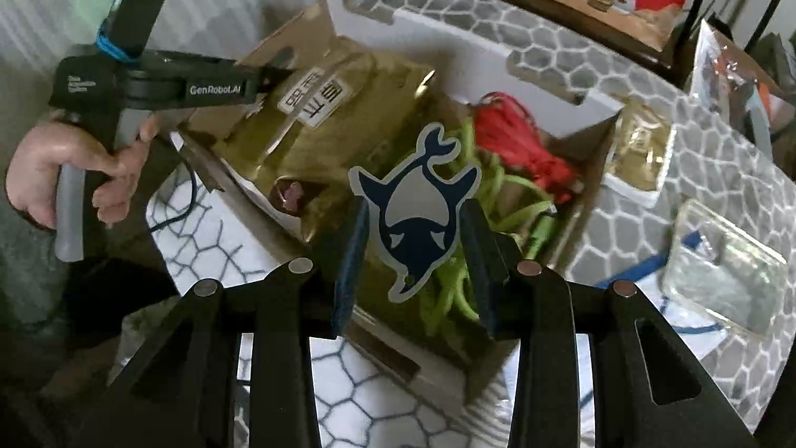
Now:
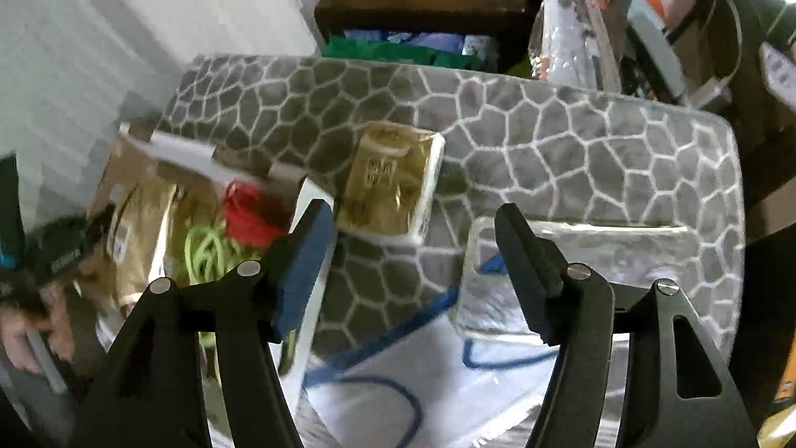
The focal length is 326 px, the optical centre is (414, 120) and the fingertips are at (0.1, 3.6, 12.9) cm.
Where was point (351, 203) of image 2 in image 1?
[614, 153]
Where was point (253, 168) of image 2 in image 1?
[554, 85]
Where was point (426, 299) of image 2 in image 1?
[642, 257]
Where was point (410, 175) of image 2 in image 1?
[658, 147]
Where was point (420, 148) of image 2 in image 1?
[665, 129]
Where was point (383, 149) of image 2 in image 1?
[639, 119]
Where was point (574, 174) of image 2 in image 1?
[736, 194]
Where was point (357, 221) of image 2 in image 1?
[615, 170]
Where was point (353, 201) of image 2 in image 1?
[615, 152]
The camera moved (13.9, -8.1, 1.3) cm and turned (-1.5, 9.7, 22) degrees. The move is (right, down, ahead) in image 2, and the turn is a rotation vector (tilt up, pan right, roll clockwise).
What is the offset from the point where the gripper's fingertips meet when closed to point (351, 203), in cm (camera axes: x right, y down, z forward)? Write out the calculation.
Match in image 1: (614, 153)
Lens distortion: too large to triangulate
Depth by eye ~ 19.7 cm
Right of the camera ~ -3.9 cm
Down from the camera ~ 5.2 cm
Offset = (right, down, depth) - fingertips = (-3.9, 5.2, 19.7) - (0.1, 3.6, 12.9) = (-4.0, 1.6, 6.8) cm
Between the fingers? no
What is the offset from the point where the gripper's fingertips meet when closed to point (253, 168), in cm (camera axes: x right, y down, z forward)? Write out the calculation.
Match in image 1: (554, 85)
Lens distortion: too large to triangulate
Depth by eye ~ 18.5 cm
Right of the camera ~ -10.1 cm
Down from the camera ~ 3.0 cm
Offset = (right, down, depth) - fingertips = (-10.1, 3.0, 18.5) - (0.1, 3.6, 12.9) = (-10.2, -0.6, 5.6) cm
Between the fingers? no
